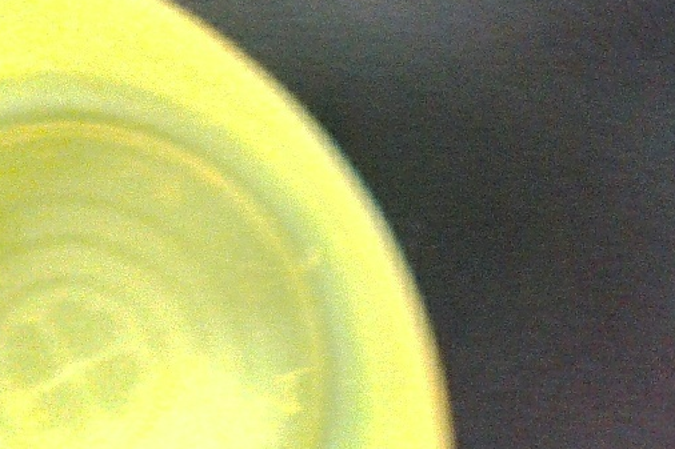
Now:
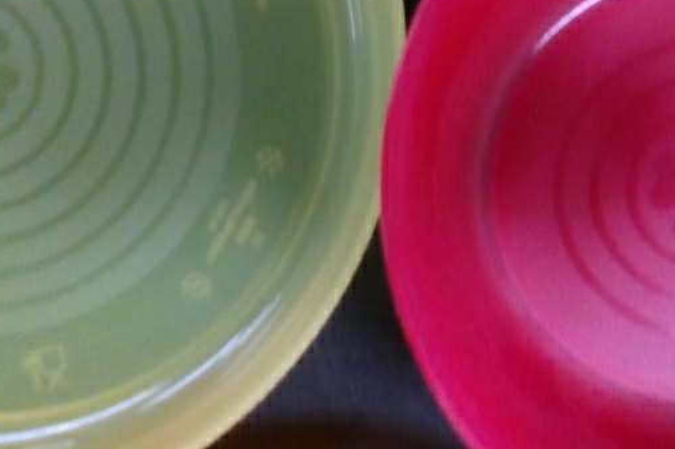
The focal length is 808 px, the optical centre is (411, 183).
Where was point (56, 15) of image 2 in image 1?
out of view
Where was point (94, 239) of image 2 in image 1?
out of view
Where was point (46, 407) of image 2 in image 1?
out of view
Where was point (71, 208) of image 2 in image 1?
out of view
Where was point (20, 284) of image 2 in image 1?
out of view
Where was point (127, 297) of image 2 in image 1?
out of view
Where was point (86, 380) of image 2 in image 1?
out of view
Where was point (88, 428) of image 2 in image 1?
out of view
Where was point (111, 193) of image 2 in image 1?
out of view
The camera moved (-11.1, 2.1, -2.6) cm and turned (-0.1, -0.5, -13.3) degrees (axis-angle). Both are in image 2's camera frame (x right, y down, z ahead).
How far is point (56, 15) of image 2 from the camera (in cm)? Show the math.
Match in image 1: out of view, so can't triangulate
Estimated depth ≈ 17.1 cm
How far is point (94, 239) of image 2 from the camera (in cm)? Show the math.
Match in image 1: out of view, so can't triangulate
Estimated depth ≈ 17.2 cm
